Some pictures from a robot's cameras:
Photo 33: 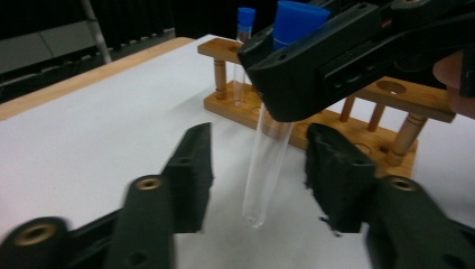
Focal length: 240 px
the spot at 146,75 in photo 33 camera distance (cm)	40.4
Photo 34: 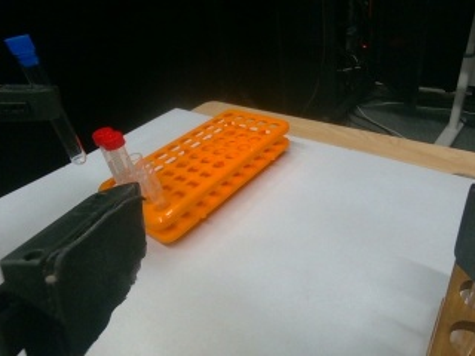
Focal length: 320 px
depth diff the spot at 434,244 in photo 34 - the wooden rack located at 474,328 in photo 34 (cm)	14.5
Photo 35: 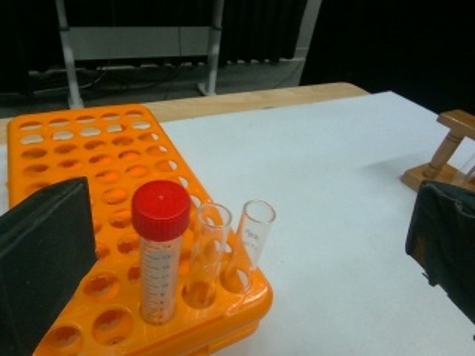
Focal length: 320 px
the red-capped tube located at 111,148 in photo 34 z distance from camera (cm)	32.7
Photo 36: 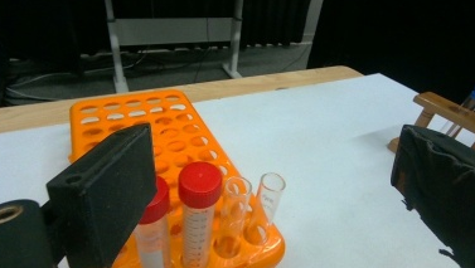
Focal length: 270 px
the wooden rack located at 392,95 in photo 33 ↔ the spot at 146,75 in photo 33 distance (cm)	35.4
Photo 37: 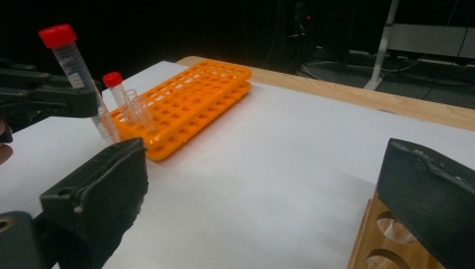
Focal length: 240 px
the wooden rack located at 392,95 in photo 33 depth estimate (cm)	18.8
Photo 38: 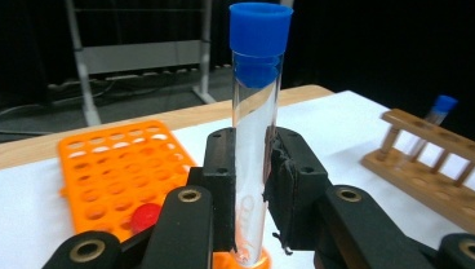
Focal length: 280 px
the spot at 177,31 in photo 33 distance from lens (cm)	142.4
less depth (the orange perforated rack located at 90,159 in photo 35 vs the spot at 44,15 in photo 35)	orange perforated rack located at 90,159 in photo 35
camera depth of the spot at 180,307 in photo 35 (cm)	16.1
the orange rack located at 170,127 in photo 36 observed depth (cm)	28.4
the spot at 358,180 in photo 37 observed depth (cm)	28.8
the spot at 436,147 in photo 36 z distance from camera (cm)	7.4
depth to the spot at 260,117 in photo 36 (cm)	40.6
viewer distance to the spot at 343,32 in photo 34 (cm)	173.3
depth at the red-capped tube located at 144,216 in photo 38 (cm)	21.8
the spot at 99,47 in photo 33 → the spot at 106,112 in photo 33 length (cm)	150.3
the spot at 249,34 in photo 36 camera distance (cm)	229.9
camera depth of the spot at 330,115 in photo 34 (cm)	170.2
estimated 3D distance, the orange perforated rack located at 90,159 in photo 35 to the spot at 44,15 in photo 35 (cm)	187.3
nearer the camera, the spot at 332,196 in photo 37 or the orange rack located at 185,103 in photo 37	spot at 332,196 in photo 37
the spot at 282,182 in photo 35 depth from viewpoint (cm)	33.9
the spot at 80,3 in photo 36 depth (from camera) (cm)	169.7
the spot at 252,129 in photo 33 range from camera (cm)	29.3
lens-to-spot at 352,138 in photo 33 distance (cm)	25.7
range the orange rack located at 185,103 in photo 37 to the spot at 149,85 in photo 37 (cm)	21.7
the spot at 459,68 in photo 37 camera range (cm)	163.8
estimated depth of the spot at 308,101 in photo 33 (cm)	8.0
